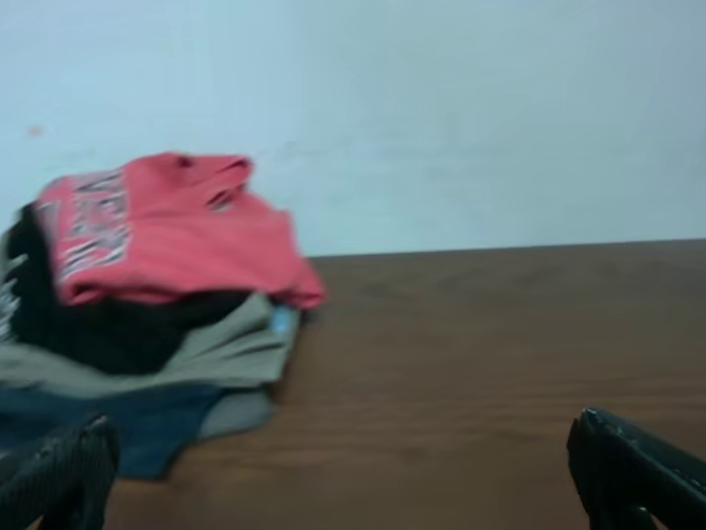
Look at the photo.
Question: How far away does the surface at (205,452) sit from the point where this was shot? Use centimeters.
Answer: Close to 33.8 centimeters.

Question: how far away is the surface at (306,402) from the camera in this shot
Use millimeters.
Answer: Roughly 389 millimeters.

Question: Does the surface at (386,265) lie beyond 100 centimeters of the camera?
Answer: Nope

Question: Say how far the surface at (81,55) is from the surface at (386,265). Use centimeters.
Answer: Looks like 41.6 centimeters.

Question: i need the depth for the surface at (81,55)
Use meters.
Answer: That's 0.482 meters.

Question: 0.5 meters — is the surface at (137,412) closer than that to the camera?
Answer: Yep

